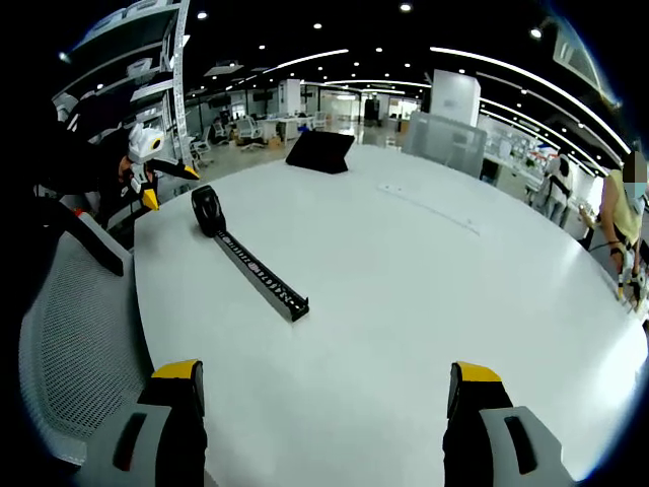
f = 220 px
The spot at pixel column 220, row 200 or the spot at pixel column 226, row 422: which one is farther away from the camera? It would be the spot at pixel column 220, row 200.
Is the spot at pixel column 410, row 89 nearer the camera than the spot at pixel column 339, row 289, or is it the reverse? The spot at pixel column 339, row 289 is in front.
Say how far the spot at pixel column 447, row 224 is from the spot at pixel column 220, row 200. Approximately 522 mm.
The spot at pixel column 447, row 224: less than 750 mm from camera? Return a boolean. true
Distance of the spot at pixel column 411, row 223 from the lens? It's about 382 mm away.
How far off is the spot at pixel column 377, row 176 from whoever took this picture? Somewhere near 579 mm.
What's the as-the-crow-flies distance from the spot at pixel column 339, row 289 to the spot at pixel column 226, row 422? Around 198 mm, point to point.
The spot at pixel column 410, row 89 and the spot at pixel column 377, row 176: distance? Straight line: 6159 mm.
